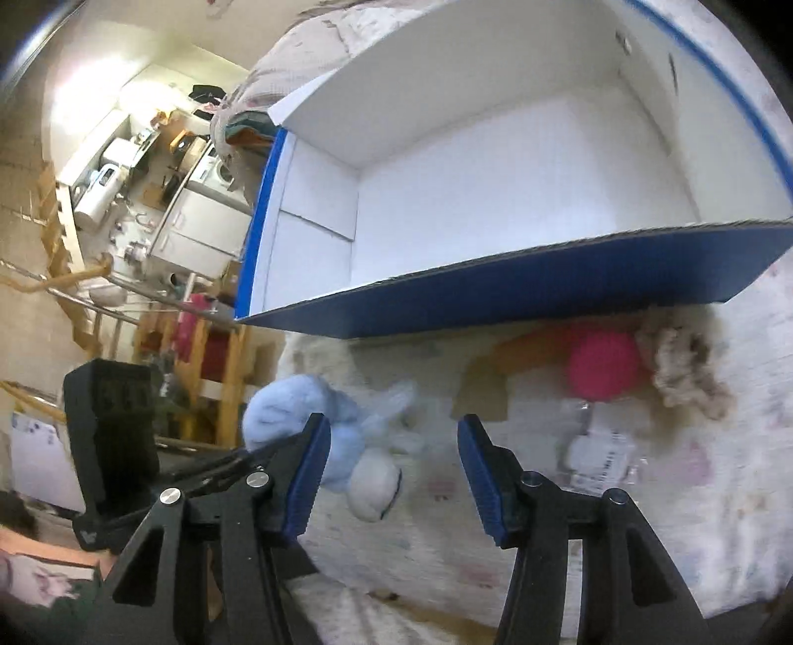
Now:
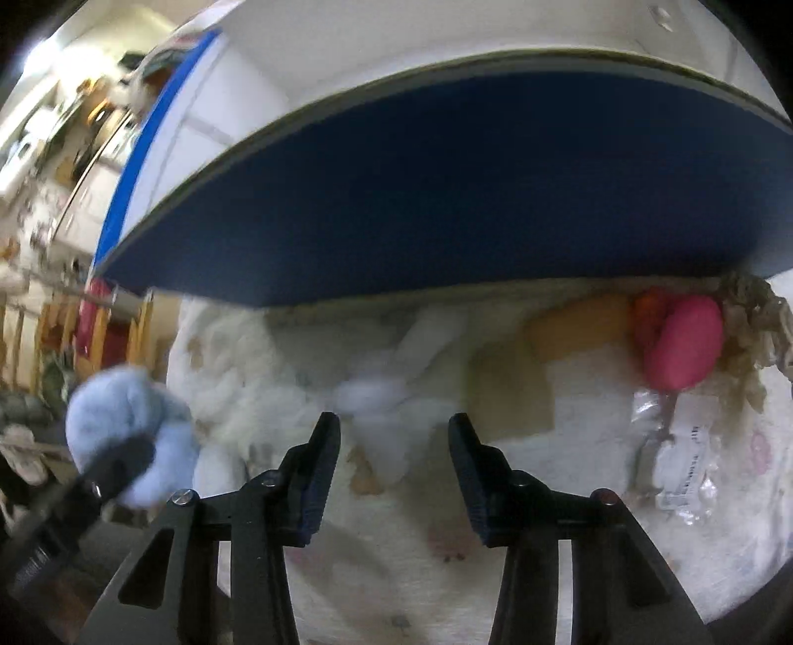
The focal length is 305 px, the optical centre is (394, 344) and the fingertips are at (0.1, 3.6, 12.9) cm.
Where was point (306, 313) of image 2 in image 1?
[371, 341]
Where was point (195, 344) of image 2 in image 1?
[298, 356]
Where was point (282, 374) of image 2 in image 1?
[356, 378]
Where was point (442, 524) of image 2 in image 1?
[437, 474]
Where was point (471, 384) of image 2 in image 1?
[461, 388]
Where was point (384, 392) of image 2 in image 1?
[414, 391]
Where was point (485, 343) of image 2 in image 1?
[472, 361]
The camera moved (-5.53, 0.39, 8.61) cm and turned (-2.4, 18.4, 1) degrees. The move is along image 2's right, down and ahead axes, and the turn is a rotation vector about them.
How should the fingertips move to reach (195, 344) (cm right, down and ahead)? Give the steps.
In image 1: (298, 356)
Lens distortion: too large to triangulate
Estimated depth ≈ 21.3 cm
Right of the camera ≈ -16.4 cm
Down from the camera ≈ 0.0 cm
Offset = (right, down, depth) - fingertips = (-16.4, 0.0, 21.3) - (0.1, 3.6, 12.9) = (-16.5, -3.6, 8.4) cm
Between the fingers? no
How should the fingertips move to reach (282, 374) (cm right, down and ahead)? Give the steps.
In image 1: (356, 378)
Lens distortion: too large to triangulate
Estimated depth ≈ 17.1 cm
Right of the camera ≈ -6.6 cm
Down from the camera ≈ 1.8 cm
Offset = (right, down, depth) - fingertips = (-6.6, 1.8, 17.1) - (0.1, 3.6, 12.9) = (-6.7, -1.8, 4.2) cm
Between the fingers? no
